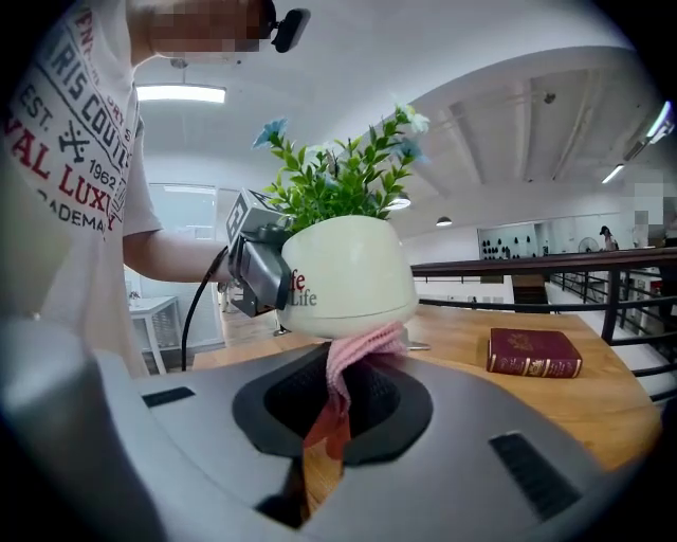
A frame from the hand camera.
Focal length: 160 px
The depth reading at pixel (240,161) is 2.07 m.
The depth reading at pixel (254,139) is 2.11 m.
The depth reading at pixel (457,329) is 0.46 m.
